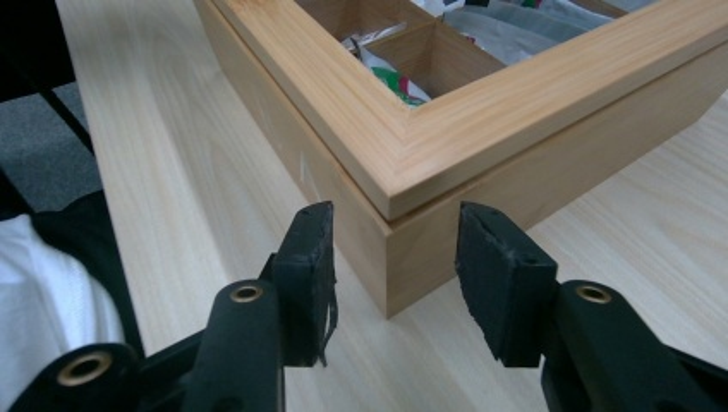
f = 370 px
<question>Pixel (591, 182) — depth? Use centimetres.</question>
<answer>19.2 cm</answer>
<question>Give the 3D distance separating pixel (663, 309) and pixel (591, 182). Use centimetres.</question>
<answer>6.6 cm</answer>
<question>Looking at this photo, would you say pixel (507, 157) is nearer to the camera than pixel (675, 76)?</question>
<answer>yep</answer>
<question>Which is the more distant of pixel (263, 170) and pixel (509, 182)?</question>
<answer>pixel (263, 170)</answer>
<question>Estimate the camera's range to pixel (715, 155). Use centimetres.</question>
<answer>21.2 cm</answer>
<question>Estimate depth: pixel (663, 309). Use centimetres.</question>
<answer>16.4 cm</answer>
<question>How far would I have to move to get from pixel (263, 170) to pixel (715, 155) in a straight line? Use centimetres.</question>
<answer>26.1 cm</answer>
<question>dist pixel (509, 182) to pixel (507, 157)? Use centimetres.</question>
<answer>1.5 cm</answer>
